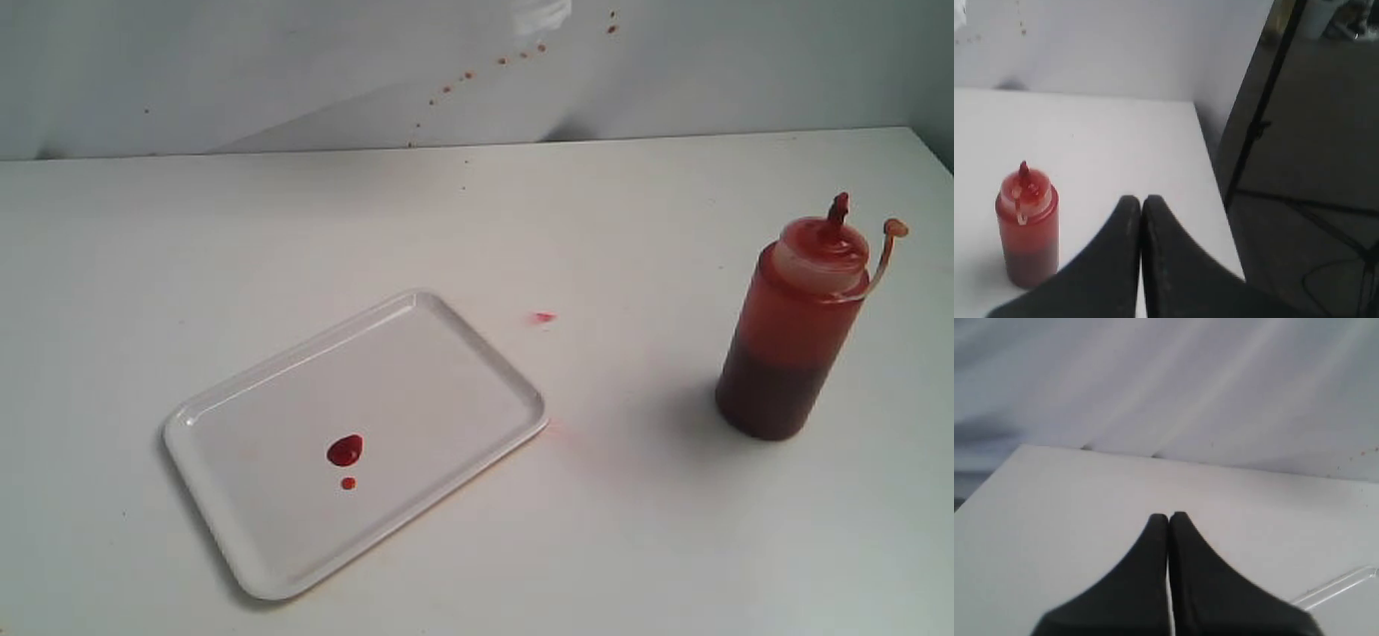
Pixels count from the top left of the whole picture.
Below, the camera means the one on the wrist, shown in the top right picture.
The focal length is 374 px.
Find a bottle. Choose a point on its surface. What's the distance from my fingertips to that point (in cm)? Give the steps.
Where the fingertips would meet: pixel (1140, 241), depth ≈ 12.0 cm
Bottle: pixel (1028, 229), depth ≈ 42.3 cm
Ahead = object depth − fingertip depth = 42.3 − 12.0 = 30.3 cm
Right of the fingertips ≈ -12.2 cm
Down from the fingertips ≈ 7.1 cm
Total distance = √(ahead² + right² + down²) = √(30.3² + (-12.2)² + 7.1²) = 33.4 cm
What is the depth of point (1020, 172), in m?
0.409
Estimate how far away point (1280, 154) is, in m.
1.904
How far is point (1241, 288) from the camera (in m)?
0.065
